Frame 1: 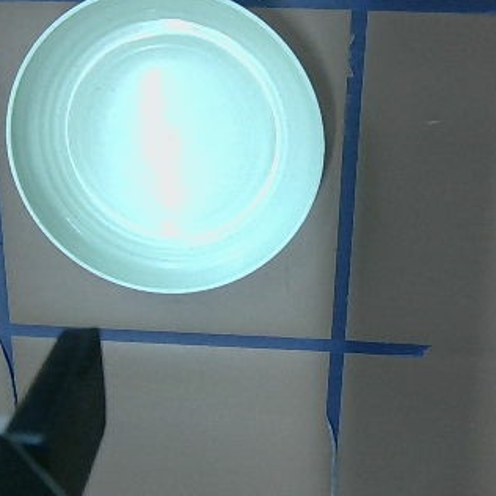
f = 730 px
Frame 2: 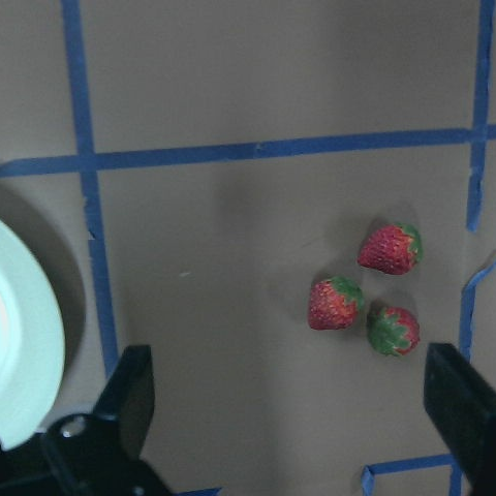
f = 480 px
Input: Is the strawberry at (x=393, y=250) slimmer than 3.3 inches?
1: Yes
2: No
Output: 1: Yes
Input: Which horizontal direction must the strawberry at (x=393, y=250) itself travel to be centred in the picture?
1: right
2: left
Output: 2: left
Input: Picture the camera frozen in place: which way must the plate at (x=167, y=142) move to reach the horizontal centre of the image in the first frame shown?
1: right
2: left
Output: 1: right
